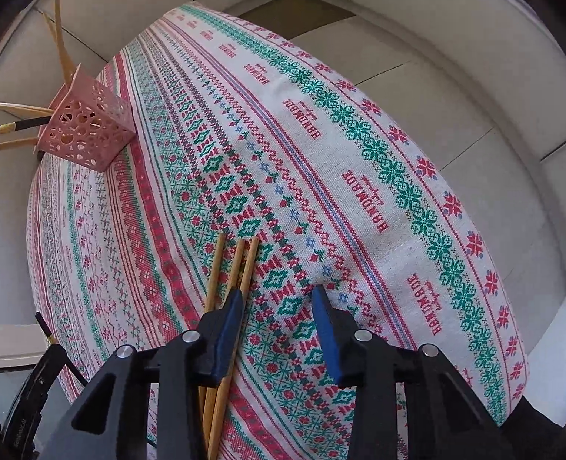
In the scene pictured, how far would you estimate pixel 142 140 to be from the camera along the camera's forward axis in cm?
18.7

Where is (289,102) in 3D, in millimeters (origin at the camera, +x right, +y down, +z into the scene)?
(5, -92, 146)

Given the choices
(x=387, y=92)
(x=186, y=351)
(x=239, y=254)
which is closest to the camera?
(x=186, y=351)

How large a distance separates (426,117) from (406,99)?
0.068 metres

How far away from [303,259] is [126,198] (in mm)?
173

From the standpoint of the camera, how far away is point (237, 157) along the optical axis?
148 mm

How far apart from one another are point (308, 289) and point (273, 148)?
0.091 m

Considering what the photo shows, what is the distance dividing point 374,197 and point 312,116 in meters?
0.069

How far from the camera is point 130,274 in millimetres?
162

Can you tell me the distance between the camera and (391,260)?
4.50 inches

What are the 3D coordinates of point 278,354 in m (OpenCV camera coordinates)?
(-0.002, 0.074, 0.122)

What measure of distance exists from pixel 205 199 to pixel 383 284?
126 millimetres

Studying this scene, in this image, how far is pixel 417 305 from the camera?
0.106 metres

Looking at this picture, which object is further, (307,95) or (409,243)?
(307,95)

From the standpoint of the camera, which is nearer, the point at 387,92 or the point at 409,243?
the point at 409,243

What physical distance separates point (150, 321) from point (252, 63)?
0.239 meters

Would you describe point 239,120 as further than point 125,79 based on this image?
No

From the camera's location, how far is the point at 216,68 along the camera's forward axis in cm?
17.9

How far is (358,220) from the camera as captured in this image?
122 millimetres

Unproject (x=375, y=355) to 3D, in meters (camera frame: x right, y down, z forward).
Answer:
(0.031, 0.041, 0.063)

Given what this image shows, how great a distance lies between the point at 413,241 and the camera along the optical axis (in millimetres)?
113

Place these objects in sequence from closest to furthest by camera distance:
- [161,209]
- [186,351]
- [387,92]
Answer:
[186,351] < [161,209] < [387,92]

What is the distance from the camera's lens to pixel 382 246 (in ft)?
0.384
